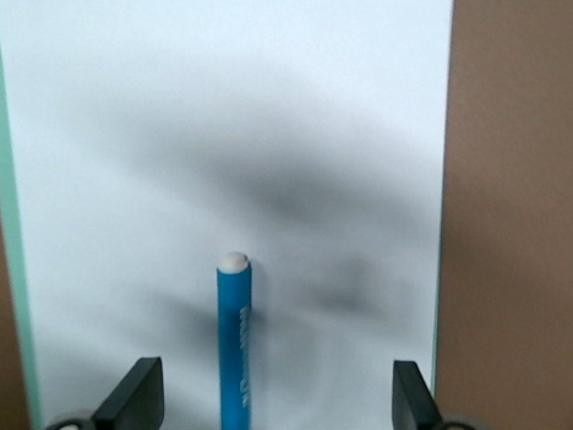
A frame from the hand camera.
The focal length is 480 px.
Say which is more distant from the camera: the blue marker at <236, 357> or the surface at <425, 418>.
the blue marker at <236, 357>
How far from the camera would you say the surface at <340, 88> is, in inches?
about 8.7 in
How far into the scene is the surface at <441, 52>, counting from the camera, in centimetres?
about 21.5 cm
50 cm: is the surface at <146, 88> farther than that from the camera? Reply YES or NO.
NO
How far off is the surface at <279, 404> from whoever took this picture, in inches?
about 10.2 in
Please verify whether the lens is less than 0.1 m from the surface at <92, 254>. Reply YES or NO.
NO
